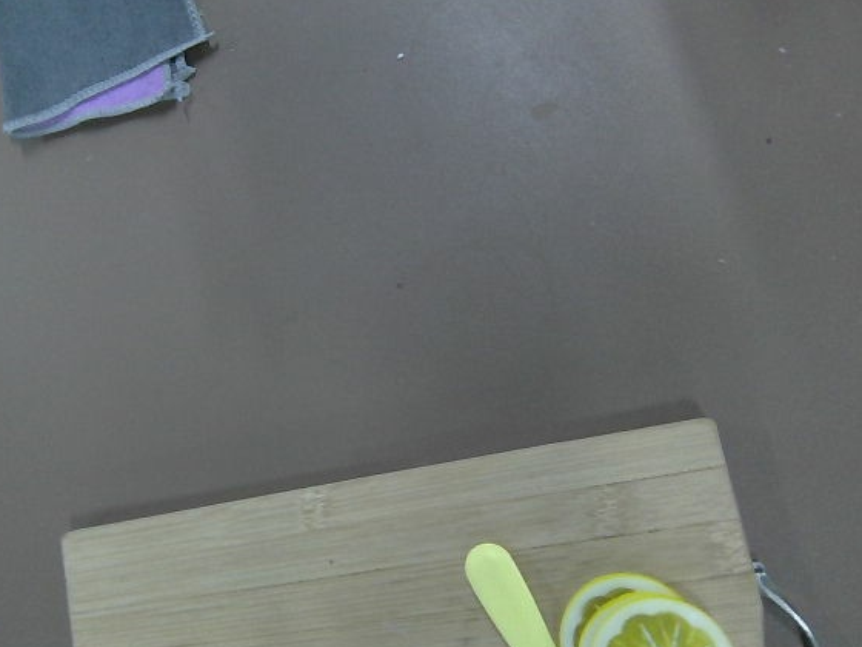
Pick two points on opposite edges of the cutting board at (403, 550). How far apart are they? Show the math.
Physical size ≈ 33.0 cm
Opposite edges: (63, 550), (747, 550)
Apparent size = 747 − 63 = 684 px
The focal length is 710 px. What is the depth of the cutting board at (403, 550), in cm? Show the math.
Distance from the camera = focal length × physical size / apparent size = 710 × 33.0 / 684 = 34.3 cm
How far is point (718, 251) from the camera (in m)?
0.33
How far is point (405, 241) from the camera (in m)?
0.37
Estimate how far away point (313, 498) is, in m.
0.34
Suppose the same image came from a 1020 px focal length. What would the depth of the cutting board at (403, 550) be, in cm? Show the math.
Distance from the camera = focal length × physical size / apparent size = 1020 × 33.0 / 684 = 49.2 cm
